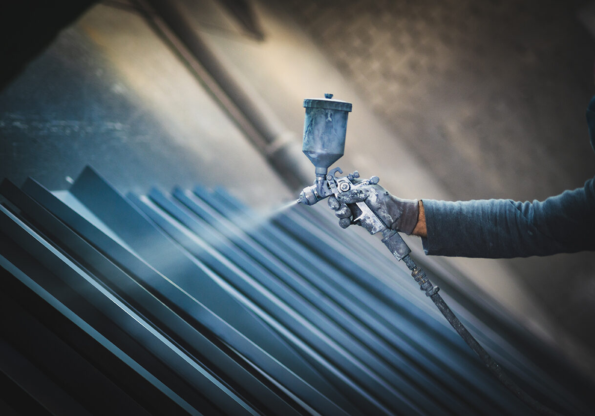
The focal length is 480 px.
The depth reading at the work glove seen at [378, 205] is 834 millimetres.
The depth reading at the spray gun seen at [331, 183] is 805 millimetres.
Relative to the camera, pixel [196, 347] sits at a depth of 819 millimetres.
